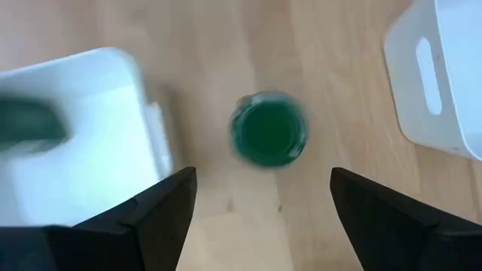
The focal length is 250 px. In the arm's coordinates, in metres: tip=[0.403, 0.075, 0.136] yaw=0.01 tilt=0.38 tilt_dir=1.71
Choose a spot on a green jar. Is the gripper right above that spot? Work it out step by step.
Green jar: pixel (268, 129)
Spot straight below the gripper: (263, 172)
Error right in the image ≈ 0.002 m
Error up in the image ≈ 0.024 m
Image right, in the arm's axes = (cos(yaw), sin(yaw)) = (cos(0.01), sin(0.01)) = (1.000, 0.010)
Image up, in the arm's axes = (-sin(yaw), cos(yaw)) = (-0.010, 1.000)
Move = error right × image right + error up × image up = 0.002 × (1.000, 0.010) + 0.024 × (-0.010, 1.000) = (0.002, 0.024) m
New position = tip + move = (0.403, 0.075) + (0.002, 0.024) = (0.405, 0.099) m
Distance to move = √(0.002² + 0.024²) = 0.024 m
Lined up (within 0.02 m)? 0.024 ≥ 0.02, so no
